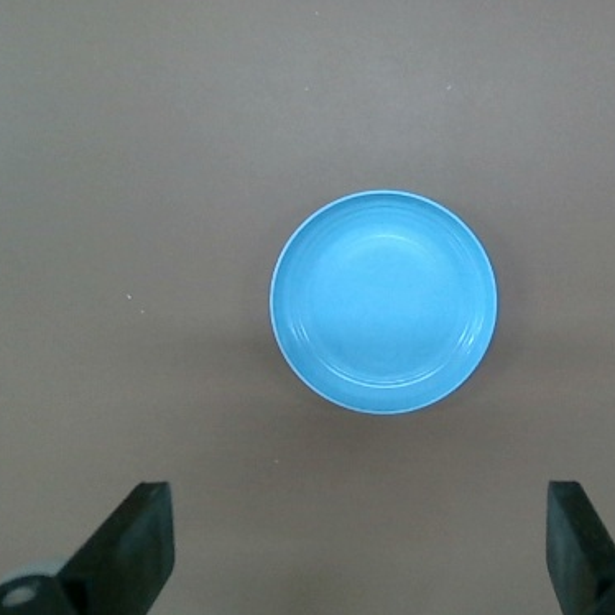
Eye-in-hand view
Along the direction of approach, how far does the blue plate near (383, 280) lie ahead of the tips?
approx. 40.8 centimetres
